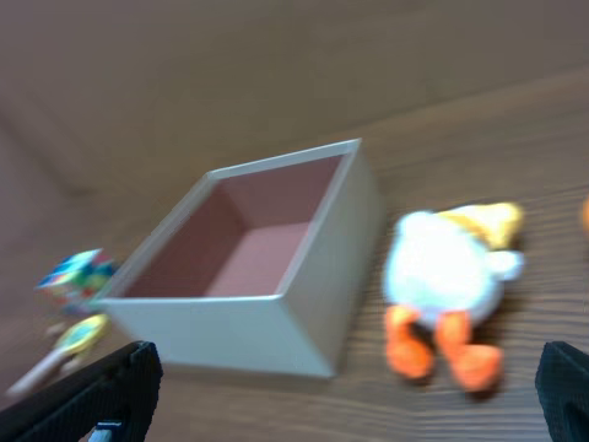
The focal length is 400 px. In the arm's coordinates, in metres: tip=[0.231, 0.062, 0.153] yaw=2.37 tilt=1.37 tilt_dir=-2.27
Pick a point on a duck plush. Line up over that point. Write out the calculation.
Duck plush: pixel (449, 264)
Where the gripper would land: below the image
Error right in the image ≈ 0.031 m
Error up in the image ≈ 0.129 m
Image right, in the arm's axes = (cos(yaw), sin(yaw)) = (cos(2.37), sin(2.37)) = (-0.717, 0.697)
Image up, in the arm's axes = (-sin(yaw), cos(yaw)) = (-0.697, -0.717)
Move = error right × image right + error up × image up = 0.031 × (-0.717, 0.697) + 0.129 × (-0.697, -0.717) = (-0.112, -0.071) m
New position = tip + move = (0.231, 0.062) + (-0.112, -0.071) = (0.119, -0.009) m
Distance to move = √((-0.112)² + (-0.071)²) = 0.133 m
Lined up before moving (within 0.02 m)? 0.133 ≥ 0.02, so no
